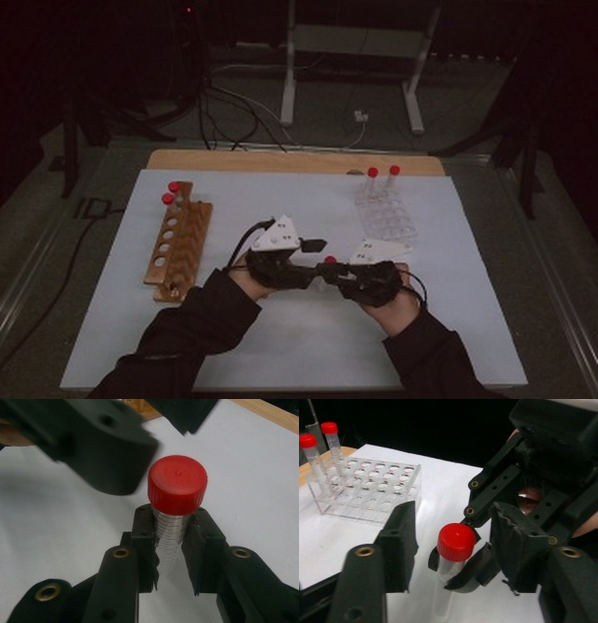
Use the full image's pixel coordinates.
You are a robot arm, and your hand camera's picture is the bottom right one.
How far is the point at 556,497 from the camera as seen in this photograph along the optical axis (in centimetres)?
12.5

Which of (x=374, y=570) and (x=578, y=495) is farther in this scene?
(x=578, y=495)

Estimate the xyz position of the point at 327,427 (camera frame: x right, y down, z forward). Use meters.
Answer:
(-0.177, -0.122, 0.284)

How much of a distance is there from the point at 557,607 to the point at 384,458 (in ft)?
1.59

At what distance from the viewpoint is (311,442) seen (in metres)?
0.25

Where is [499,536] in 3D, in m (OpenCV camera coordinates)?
(0.022, 0.011, 0.091)

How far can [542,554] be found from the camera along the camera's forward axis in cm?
7.4

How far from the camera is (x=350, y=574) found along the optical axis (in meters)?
0.06

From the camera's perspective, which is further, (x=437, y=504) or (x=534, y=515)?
(x=437, y=504)

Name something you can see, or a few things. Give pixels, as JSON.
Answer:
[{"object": "clear rack", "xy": [370, 490]}]

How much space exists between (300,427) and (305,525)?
2.35 metres

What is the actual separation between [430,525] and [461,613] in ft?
0.47

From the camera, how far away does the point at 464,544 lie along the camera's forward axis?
0.364 ft

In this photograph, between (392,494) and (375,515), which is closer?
(392,494)

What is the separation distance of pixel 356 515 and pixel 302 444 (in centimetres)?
12.6

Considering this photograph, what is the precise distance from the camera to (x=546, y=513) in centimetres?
12.2

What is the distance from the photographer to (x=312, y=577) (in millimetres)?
242

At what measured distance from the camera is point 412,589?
245 mm
